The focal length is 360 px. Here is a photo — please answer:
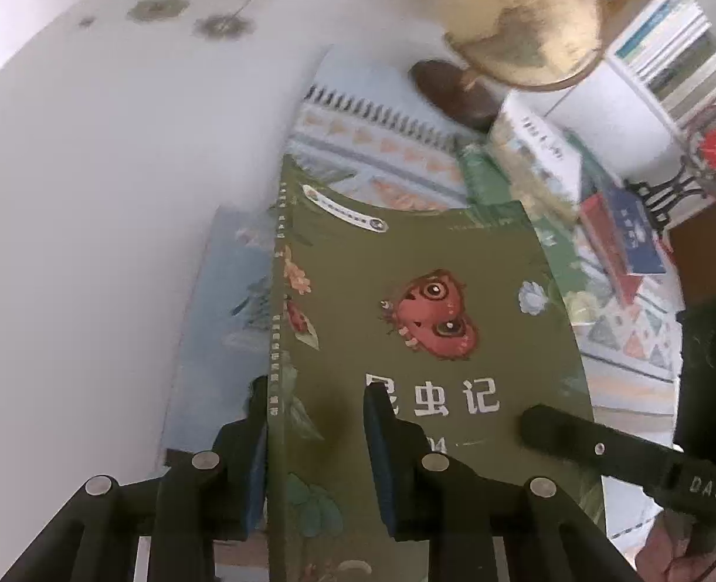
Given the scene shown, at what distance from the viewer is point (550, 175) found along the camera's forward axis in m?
0.421

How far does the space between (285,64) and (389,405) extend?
1.221 ft

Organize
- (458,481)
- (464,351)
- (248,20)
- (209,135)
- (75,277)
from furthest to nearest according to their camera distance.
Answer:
1. (248,20)
2. (209,135)
3. (75,277)
4. (464,351)
5. (458,481)

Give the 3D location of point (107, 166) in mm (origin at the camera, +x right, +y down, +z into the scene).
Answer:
(-199, -103, 225)

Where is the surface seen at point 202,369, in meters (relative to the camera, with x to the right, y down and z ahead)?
(-0.083, 0.043, 0.177)

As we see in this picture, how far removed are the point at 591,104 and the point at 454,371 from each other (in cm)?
59.4

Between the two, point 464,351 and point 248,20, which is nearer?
point 464,351

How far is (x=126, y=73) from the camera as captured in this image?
261mm

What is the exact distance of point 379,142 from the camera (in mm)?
329

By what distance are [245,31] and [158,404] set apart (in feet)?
1.353

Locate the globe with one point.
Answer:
(518, 9)

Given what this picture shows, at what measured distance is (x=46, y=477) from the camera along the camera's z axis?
5.49 inches

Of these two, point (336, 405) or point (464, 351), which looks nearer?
point (336, 405)

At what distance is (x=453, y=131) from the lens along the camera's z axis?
38.0 centimetres

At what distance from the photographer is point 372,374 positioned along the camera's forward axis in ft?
0.481

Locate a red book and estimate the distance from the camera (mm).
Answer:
(609, 238), 434 mm

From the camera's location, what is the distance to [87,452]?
0.159m

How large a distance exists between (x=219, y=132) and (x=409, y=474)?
295mm

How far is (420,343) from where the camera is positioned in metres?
0.162
